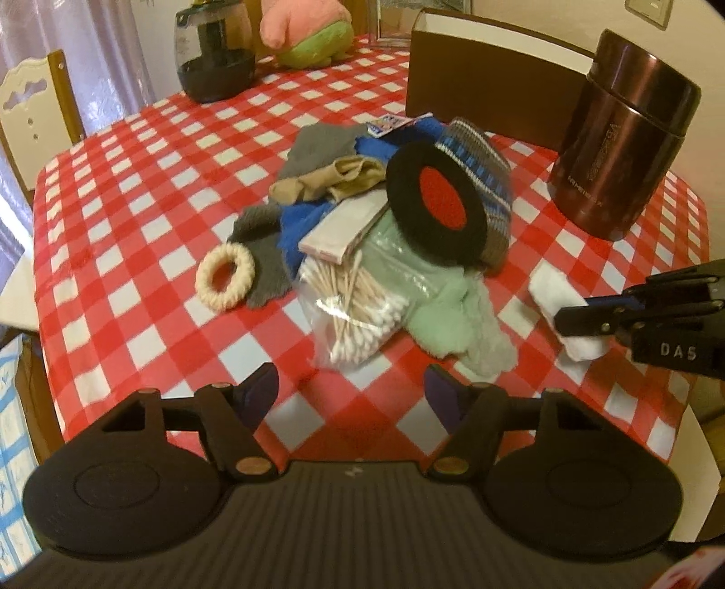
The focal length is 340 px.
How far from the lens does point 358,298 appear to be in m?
0.20

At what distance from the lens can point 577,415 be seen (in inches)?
2.80

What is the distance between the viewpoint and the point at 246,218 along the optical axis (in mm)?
242

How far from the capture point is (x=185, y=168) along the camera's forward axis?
327mm

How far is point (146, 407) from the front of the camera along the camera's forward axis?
2.90 inches

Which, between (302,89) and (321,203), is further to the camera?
(302,89)

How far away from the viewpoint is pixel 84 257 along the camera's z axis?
251 mm

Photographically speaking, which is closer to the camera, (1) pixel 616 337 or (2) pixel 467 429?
(2) pixel 467 429

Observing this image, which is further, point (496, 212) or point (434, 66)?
point (434, 66)

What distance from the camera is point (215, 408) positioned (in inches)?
3.15

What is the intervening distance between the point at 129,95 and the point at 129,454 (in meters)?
1.48

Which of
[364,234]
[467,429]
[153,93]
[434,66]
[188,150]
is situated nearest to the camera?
[467,429]

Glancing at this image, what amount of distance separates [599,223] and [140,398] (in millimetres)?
366

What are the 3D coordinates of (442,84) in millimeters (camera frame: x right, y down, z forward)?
(103, -239, 339)

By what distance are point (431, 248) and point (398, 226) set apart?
27 mm

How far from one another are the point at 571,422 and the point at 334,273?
0.16 m

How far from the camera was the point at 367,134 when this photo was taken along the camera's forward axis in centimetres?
35.3

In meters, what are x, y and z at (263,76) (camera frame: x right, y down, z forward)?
(-0.155, -0.356, 0.475)

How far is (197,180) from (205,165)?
0.095ft

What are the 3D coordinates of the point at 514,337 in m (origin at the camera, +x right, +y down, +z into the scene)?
(0.112, 0.035, 0.217)

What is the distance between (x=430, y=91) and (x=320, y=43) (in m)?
0.23

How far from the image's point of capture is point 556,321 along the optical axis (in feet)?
0.60

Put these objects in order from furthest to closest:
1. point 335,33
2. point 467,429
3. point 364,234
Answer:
point 335,33, point 364,234, point 467,429
